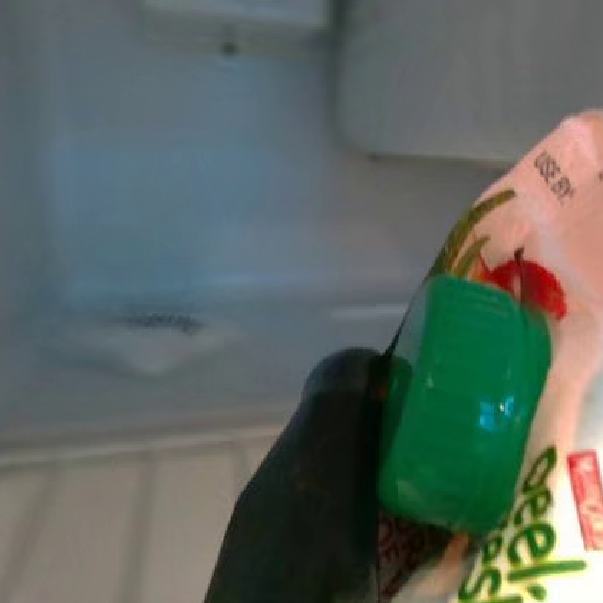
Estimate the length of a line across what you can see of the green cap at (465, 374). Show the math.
Physical size ≈ 2.6 cm
Edge pixels: (425, 523), (490, 285)
Apparent size = √((490 − 425)² + (523 − 285)²) = 247 px
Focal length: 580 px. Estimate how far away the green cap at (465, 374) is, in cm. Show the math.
Distance from the camera = focal length × physical size / apparent size = 580 × 2.6 / 247 = 6.1 cm
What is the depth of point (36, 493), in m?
0.191
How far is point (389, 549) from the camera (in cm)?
6.9
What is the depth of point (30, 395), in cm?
23.5
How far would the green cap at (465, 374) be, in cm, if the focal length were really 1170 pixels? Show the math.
Distance from the camera = focal length × physical size / apparent size = 1170 × 2.6 / 247 = 12.3 cm
